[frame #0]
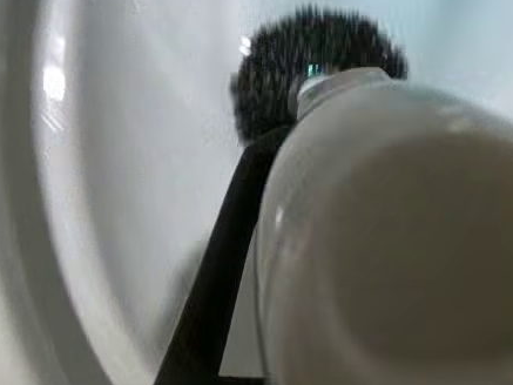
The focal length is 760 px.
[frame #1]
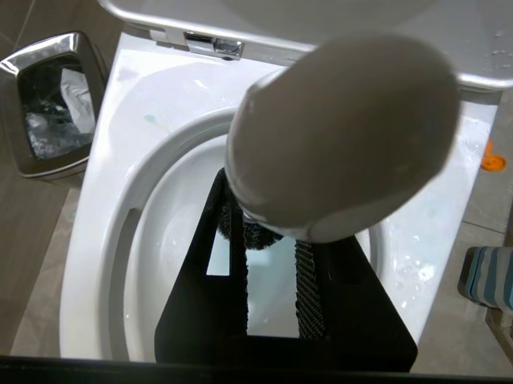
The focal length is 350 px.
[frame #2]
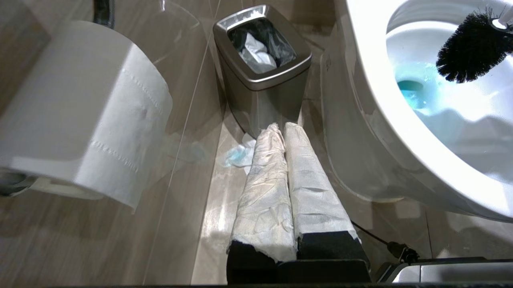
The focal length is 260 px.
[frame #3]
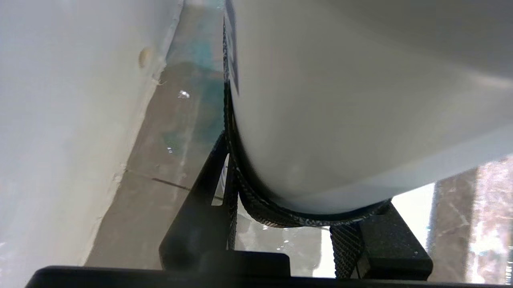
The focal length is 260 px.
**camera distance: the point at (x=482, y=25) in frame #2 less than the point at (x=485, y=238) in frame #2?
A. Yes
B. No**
A

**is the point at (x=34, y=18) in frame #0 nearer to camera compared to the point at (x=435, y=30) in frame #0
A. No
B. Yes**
B

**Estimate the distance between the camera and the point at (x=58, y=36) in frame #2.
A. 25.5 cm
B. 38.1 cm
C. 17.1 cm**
C

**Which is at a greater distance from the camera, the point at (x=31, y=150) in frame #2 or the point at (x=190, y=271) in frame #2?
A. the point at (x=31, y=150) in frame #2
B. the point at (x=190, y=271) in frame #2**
B

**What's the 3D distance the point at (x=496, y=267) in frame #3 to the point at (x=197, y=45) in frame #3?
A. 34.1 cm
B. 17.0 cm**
A

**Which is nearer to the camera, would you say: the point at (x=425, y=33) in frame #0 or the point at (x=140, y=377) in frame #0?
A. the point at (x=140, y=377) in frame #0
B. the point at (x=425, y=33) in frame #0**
A

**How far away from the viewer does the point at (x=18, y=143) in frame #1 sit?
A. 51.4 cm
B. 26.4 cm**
A

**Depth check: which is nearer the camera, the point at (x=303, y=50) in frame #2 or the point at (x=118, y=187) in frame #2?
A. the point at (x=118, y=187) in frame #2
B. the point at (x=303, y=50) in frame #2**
A

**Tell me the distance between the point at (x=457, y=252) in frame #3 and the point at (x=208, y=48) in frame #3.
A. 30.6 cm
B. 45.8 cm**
A

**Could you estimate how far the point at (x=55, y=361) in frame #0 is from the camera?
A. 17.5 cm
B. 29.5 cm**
B

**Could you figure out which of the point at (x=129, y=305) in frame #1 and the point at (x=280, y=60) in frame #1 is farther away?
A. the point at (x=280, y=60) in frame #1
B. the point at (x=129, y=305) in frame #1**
B

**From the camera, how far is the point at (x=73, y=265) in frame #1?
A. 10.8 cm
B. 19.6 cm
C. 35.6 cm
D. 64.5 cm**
C

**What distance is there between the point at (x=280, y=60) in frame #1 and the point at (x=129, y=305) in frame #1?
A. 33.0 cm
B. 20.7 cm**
A

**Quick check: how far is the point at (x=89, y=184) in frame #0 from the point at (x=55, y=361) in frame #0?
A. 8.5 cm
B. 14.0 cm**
A

